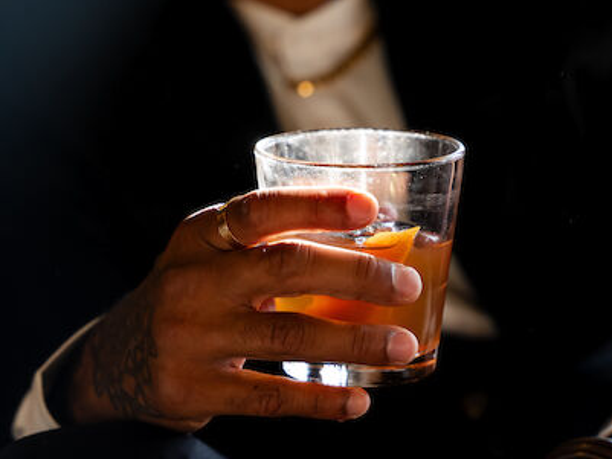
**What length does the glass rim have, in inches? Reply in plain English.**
Based on the photo, the length of the glass rim is estimated at 3.3 in.

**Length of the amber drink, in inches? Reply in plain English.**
The actual length of the amber drink is close to 3.9 in.

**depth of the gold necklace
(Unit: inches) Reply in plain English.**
Along the camera's viewing axis, the gold necklace is 32.0 in out.

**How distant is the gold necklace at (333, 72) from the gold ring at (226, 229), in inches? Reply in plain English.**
The Euclidean distance from the gold ring at (226, 229) to the gold necklace at (333, 72) measures 12.5 in.

